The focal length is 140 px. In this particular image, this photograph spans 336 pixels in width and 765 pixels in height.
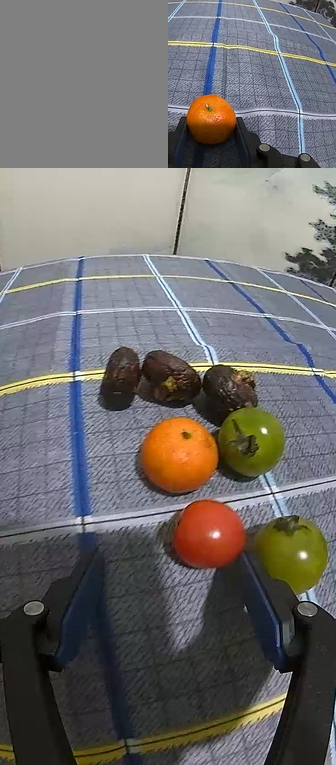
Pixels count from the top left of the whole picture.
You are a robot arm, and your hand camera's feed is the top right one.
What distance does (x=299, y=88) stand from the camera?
0.18 meters

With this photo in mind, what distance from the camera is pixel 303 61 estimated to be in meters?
0.23

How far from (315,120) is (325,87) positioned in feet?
0.22

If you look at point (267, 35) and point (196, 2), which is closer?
point (267, 35)

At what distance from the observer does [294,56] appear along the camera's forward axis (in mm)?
228

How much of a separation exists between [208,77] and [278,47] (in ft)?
0.44

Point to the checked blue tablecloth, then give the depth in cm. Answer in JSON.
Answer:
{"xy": [258, 71], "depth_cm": 18.2}

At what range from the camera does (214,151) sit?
4.18 inches

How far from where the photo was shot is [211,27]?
232mm

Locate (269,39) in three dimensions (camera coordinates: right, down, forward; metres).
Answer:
(0.034, -0.079, 0.245)

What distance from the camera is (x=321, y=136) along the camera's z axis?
14.2cm

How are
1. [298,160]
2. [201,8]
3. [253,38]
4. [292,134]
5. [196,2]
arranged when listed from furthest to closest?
[196,2] > [201,8] > [253,38] > [292,134] > [298,160]

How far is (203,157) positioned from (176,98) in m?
0.07

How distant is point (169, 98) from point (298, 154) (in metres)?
0.14

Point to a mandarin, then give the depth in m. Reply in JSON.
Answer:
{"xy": [211, 118], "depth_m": 0.095}

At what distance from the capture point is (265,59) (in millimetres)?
202

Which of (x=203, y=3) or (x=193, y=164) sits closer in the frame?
(x=193, y=164)

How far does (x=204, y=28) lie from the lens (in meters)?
0.23

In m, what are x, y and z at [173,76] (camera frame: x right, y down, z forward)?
(-0.090, -0.009, 0.146)
